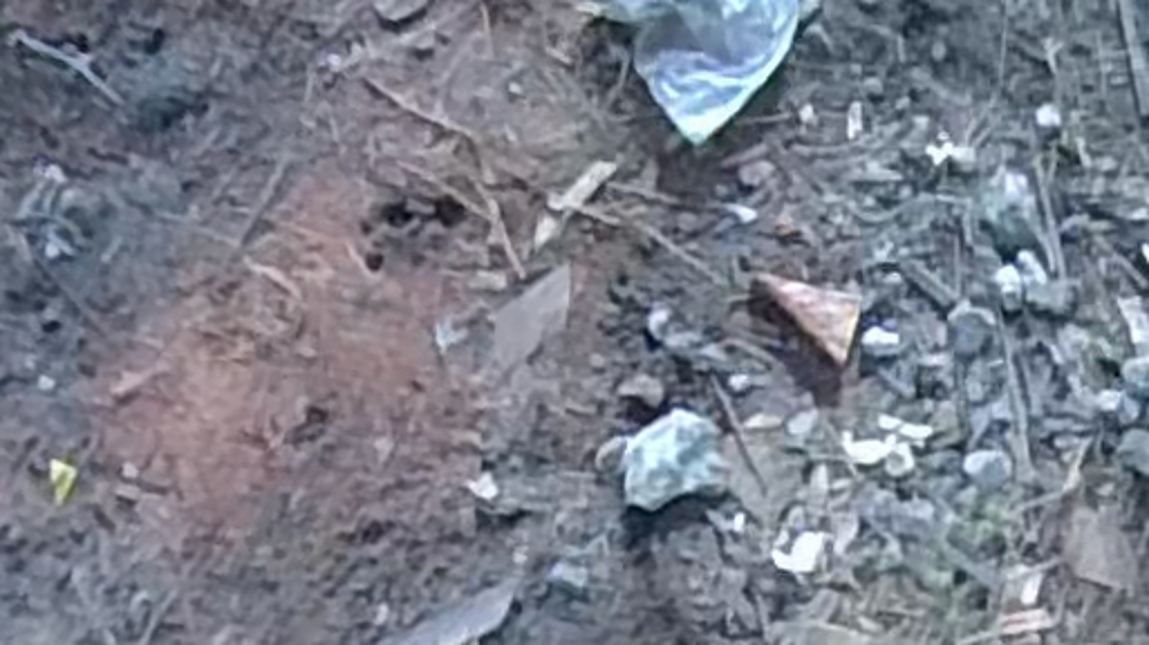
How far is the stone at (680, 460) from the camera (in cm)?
83.2
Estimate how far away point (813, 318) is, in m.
0.835
